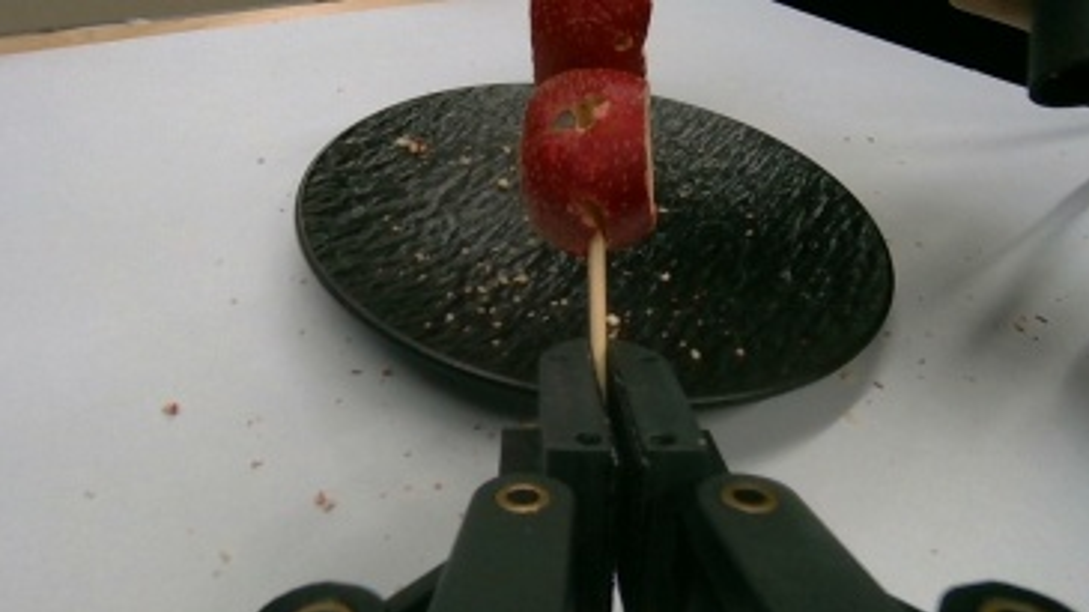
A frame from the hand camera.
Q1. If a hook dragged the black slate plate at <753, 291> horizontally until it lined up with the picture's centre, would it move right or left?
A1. Left

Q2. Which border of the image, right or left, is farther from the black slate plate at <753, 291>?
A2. Left

